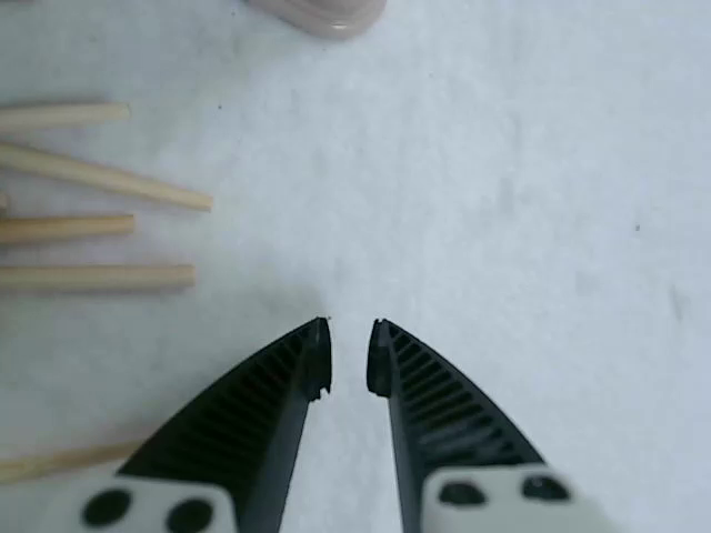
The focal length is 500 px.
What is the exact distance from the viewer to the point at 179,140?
151 mm

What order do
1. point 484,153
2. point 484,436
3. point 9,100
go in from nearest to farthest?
point 484,436 < point 9,100 < point 484,153

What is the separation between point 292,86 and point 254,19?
23 mm

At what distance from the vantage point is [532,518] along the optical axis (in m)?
0.07

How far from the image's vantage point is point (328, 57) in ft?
0.54

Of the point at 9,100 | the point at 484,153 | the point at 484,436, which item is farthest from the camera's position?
the point at 484,153

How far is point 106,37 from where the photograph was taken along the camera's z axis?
0.14 m

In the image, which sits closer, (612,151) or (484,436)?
(484,436)

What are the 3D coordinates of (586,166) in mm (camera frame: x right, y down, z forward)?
(88, -41, 202)

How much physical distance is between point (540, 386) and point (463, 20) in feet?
0.46

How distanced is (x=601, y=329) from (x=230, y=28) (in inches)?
6.97

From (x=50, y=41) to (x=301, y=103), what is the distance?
0.07m

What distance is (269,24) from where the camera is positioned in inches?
6.26

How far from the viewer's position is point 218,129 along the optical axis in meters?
0.15

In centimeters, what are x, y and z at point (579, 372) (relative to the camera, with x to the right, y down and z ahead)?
(8.6, 4.2, 20.1)

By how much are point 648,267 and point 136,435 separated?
0.20 metres

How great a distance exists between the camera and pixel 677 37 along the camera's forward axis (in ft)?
0.72

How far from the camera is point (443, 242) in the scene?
0.589 feet

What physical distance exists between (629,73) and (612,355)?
0.12 metres

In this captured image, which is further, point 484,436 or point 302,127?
point 302,127

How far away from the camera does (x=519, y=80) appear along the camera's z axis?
0.628 feet

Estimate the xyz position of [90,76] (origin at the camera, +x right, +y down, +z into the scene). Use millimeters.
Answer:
(-78, -54, 143)

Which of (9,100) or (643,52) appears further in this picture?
(643,52)
